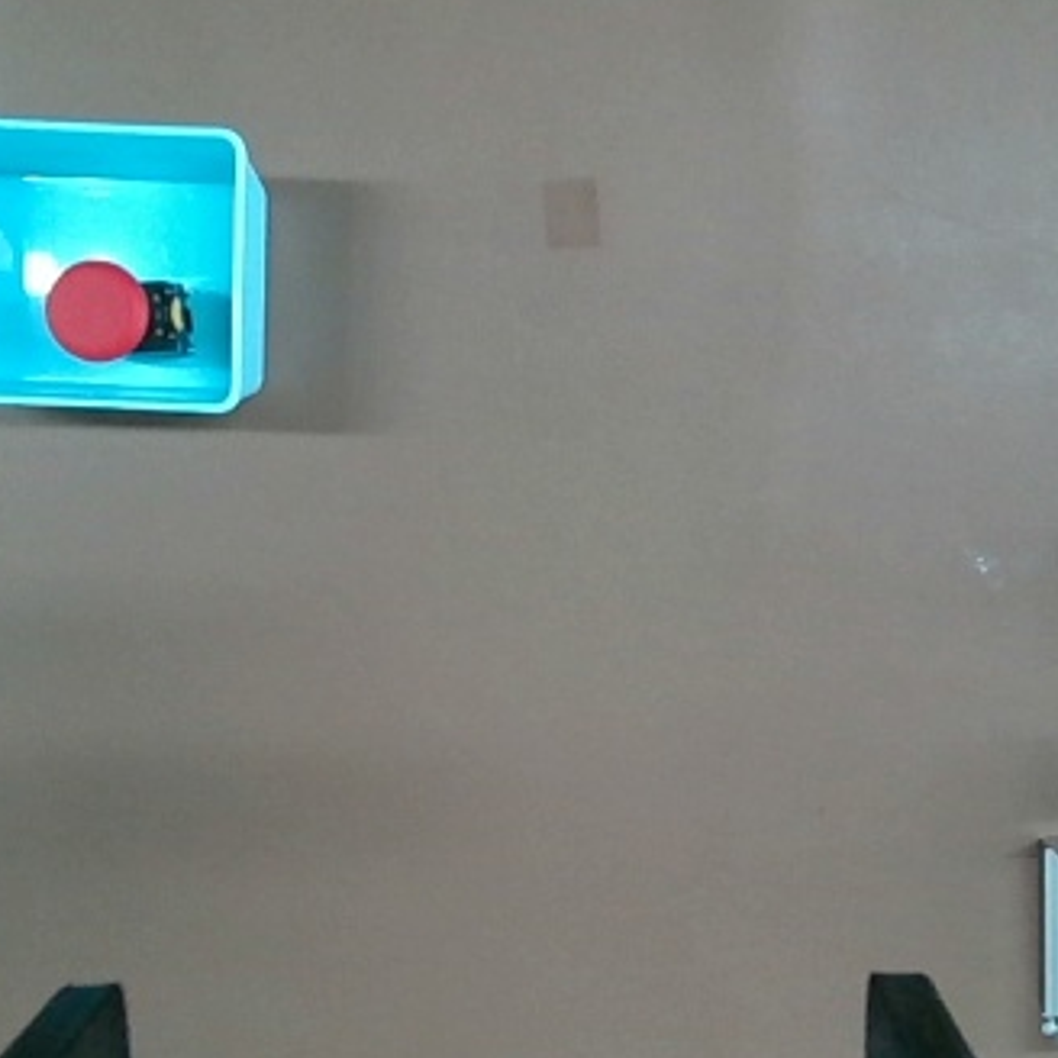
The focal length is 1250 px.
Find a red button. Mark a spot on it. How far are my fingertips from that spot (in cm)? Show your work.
Where the fingertips would meet: at (505, 1009), depth ≈ 16.4 cm
Red button: at (98, 311), depth ≈ 47.1 cm
Ahead = object depth - fingertip depth = 47.1 - 16.4 = 30.7 cm
Right of the fingertips ≈ -17.3 cm
Down from the fingertips ≈ -14.7 cm
Total distance = sqrt(ahead^2 + right^2 + down^2) = sqrt(30.7^2 + (-17.3)^2 + (-14.7)^2) = 38.2 cm
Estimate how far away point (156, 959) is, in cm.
57.7
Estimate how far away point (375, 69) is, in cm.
54.1
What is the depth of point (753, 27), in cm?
54.5
